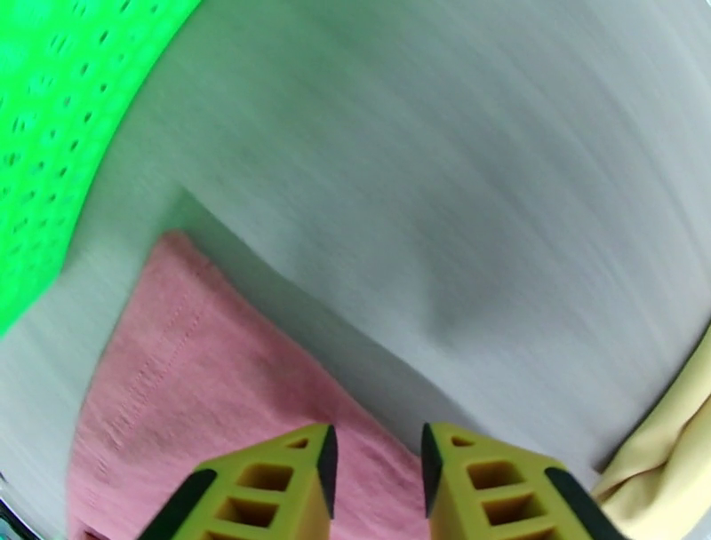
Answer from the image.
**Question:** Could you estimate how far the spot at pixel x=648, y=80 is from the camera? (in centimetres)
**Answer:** 9.6 centimetres

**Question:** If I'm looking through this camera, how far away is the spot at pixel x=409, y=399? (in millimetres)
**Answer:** 115 millimetres

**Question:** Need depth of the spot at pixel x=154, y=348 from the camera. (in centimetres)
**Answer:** 10.5 centimetres

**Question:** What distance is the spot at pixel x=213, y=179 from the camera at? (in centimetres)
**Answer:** 9.7 centimetres

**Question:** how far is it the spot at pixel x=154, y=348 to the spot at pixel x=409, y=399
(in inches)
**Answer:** 3.4 inches

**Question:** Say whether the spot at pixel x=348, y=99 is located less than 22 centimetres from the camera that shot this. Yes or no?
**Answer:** yes

